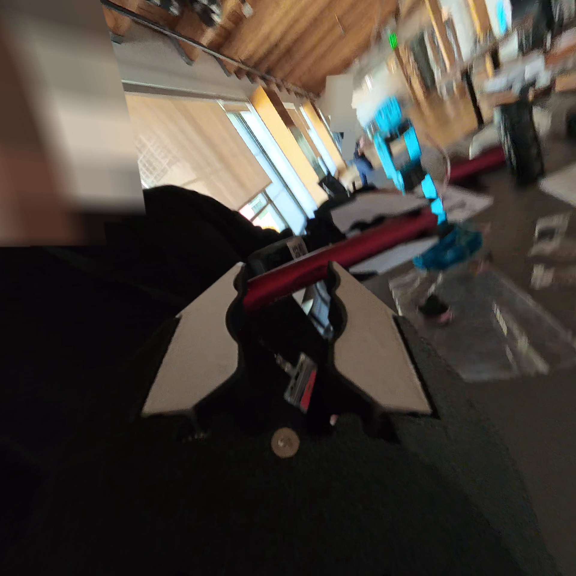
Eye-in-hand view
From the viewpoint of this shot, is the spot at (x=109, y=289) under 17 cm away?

No.

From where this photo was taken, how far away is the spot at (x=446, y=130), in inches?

172.1

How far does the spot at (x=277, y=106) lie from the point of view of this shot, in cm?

462.8

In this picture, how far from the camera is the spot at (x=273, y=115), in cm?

447.0

